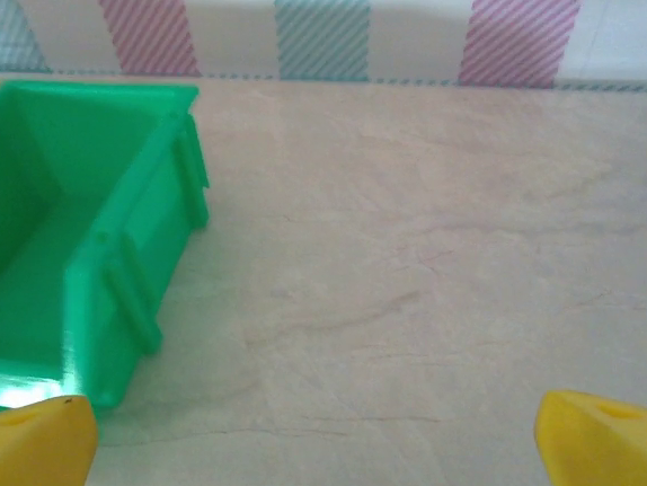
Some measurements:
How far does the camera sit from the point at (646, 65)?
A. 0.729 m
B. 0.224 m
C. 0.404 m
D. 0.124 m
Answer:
C
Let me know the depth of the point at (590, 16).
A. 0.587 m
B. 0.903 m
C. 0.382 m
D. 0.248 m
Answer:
C
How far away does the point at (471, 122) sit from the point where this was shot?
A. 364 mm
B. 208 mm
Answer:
A
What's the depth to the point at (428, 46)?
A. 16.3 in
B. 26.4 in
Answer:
A
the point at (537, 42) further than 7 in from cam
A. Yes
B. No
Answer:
A
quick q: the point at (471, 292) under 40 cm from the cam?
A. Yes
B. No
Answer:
A
